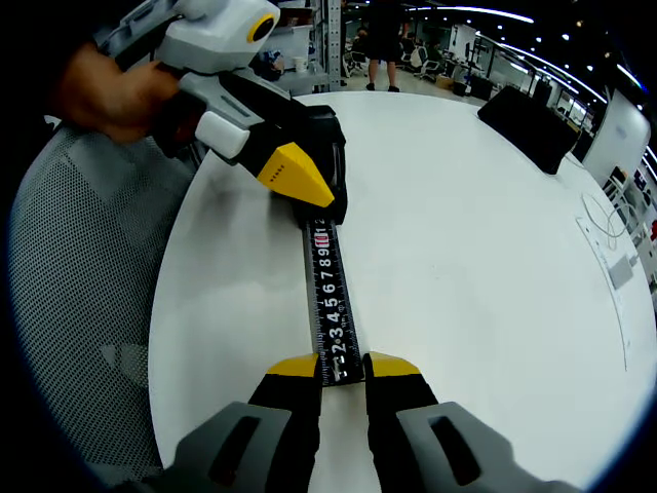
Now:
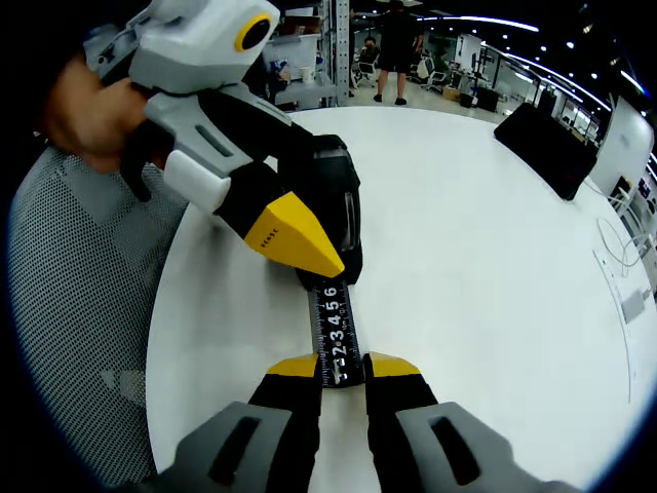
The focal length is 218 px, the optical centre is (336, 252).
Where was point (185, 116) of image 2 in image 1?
[212, 89]
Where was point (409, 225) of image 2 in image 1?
[390, 181]
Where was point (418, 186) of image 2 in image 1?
[399, 153]
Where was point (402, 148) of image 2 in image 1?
[387, 124]
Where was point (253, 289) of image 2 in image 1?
[256, 232]
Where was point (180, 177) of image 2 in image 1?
[211, 129]
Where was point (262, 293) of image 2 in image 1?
[264, 234]
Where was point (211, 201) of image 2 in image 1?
[234, 147]
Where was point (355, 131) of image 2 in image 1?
[346, 115]
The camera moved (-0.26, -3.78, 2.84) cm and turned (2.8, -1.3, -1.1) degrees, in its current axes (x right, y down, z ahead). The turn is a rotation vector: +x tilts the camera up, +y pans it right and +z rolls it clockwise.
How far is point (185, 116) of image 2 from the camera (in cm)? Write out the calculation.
In image 1: (212, 89)
Lens distortion: too large to triangulate
Depth by eye: about 7.6 cm
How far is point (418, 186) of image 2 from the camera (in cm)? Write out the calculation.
In image 1: (399, 153)
Lens distortion: too large to triangulate
Depth by eye: about 22.2 cm
